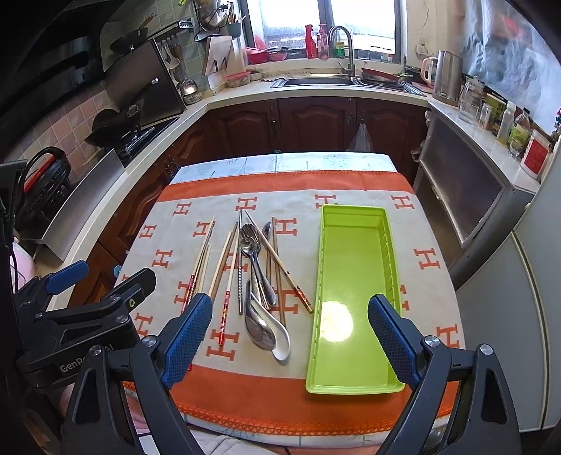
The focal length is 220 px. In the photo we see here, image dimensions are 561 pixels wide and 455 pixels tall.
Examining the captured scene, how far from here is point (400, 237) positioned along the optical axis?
37.1cm

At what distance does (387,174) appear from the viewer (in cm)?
49.1

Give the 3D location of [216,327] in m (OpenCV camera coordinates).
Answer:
(-0.115, 0.135, 0.302)

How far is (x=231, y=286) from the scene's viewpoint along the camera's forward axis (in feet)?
1.133

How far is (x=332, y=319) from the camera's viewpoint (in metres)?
0.292

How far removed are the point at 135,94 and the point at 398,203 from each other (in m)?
0.876

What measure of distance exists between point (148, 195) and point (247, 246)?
0.480 meters

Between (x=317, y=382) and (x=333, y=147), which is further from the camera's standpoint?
(x=333, y=147)

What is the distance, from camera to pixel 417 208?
0.412 meters

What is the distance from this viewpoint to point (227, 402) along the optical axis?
227 millimetres

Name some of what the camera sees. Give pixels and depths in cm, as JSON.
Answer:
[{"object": "empty green tray", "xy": [354, 280], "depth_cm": 32.7}, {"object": "white ladle-shaped spoon", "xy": [282, 338], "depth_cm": 27.8}, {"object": "orange-and-cream cloth", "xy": [351, 189], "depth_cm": 46.4}]

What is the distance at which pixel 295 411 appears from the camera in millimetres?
217

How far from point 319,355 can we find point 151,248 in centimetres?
41.3

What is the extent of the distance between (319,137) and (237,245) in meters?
0.811

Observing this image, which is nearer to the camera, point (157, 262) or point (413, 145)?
point (157, 262)

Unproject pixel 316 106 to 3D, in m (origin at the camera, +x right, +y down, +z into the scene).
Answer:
(0.119, -0.615, 0.844)

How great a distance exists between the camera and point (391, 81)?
0.800m

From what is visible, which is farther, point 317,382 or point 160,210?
point 160,210
